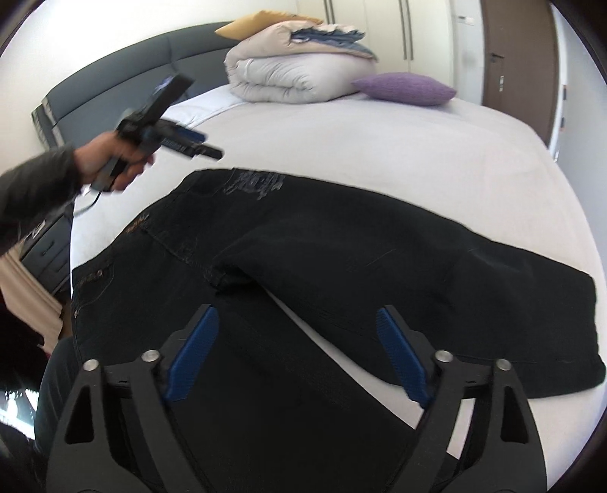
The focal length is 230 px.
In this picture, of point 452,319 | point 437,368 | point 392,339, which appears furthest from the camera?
point 452,319

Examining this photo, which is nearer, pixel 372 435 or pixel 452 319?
pixel 372 435

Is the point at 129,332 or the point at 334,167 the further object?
the point at 334,167

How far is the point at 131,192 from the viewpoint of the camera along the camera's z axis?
53.4 cm

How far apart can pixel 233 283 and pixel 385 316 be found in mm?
166

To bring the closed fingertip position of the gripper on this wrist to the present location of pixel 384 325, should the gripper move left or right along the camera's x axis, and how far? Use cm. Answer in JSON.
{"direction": "right", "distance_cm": 4.2}

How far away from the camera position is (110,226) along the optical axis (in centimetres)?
42.3

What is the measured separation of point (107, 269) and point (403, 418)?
43.4cm

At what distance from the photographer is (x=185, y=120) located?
106.1 centimetres

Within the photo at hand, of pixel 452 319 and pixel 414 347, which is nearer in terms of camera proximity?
pixel 414 347

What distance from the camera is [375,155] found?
1.394ft

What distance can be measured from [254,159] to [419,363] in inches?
20.07

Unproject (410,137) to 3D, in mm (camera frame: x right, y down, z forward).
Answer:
(286, -257, 476)

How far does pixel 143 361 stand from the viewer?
2.43 inches

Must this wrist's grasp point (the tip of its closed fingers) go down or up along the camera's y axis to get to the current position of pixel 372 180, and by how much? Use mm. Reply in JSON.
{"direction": "up", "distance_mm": 139}

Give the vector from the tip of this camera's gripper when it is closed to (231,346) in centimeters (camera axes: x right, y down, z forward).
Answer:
(-5.7, 5.7, 6.1)

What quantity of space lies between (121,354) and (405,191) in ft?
1.457

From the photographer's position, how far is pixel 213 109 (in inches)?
40.64

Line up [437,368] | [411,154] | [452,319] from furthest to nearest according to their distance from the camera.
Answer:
[411,154] > [452,319] > [437,368]

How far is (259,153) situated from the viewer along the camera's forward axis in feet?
1.699

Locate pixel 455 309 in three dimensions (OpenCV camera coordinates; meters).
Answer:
(0.149, 0.061, 0.170)

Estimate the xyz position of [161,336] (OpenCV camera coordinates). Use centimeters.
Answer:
(-14.0, 9.9, 20.4)

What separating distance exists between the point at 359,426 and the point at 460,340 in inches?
4.34

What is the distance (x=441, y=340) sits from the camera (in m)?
0.156

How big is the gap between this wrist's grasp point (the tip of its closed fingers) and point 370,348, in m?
0.090

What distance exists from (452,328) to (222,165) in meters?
0.537

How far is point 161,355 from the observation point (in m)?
0.068
